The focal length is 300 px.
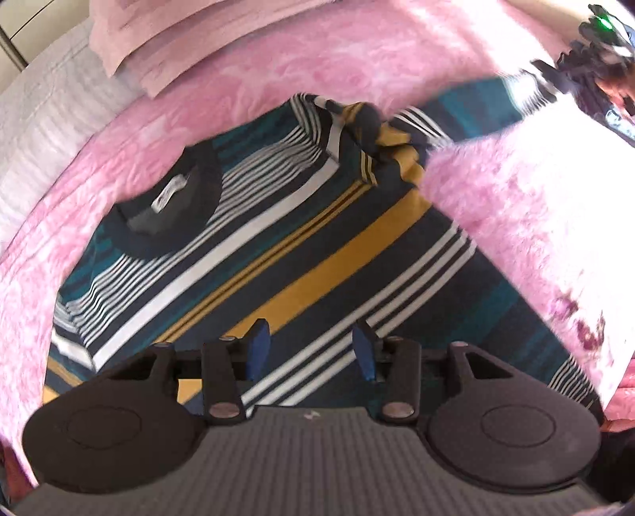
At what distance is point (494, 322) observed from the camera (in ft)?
0.773

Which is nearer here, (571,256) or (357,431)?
(357,431)

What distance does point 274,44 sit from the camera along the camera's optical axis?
1.312 ft

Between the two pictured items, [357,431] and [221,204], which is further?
[221,204]

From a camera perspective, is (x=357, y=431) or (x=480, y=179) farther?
(x=480, y=179)

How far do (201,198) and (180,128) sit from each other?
15.1 cm

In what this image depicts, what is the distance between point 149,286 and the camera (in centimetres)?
28.2

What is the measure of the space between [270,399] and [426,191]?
0.262 metres

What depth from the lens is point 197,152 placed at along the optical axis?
0.334m

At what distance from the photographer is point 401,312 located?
0.246m

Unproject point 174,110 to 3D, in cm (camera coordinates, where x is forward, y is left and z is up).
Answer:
(37.8, 22.4, 23.8)

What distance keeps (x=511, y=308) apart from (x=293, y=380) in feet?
0.700

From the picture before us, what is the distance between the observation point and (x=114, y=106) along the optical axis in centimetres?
37.7

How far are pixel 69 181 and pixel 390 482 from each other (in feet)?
1.876

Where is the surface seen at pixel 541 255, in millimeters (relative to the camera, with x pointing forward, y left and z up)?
(267, -256, 10)

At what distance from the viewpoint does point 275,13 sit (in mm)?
365

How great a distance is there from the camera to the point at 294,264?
26.9 centimetres
